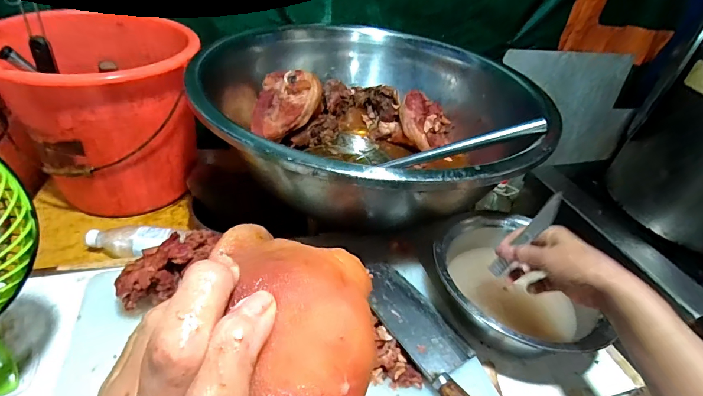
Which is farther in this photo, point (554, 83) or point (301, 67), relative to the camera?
point (554, 83)

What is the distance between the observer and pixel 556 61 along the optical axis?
1.441 meters

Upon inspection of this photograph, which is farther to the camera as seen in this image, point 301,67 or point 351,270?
point 301,67

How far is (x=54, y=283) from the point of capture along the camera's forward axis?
0.534m

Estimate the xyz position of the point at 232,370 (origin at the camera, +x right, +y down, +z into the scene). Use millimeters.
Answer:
(-40, 58, 123)

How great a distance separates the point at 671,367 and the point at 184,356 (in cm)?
40.2

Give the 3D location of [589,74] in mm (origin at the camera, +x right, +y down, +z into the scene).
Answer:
(996, -517, 1521)

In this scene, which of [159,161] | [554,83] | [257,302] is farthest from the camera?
[554,83]

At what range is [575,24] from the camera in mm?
1433

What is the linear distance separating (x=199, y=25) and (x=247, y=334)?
101.5 centimetres

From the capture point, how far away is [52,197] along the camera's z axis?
2.669 feet

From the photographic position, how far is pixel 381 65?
3.288 ft

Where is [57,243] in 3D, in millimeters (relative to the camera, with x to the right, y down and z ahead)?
(-596, 92, 738)

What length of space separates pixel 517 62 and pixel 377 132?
802 mm

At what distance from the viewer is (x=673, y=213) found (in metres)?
1.144

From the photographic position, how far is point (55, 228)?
0.766 metres

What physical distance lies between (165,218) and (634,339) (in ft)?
2.725

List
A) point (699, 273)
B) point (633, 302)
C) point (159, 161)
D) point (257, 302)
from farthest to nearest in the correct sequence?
point (699, 273)
point (159, 161)
point (633, 302)
point (257, 302)

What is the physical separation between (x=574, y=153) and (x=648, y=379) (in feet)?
5.227

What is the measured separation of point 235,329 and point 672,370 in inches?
15.26

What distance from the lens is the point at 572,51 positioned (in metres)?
1.510

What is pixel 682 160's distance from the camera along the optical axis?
3.487ft

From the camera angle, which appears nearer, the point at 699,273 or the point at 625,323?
the point at 625,323
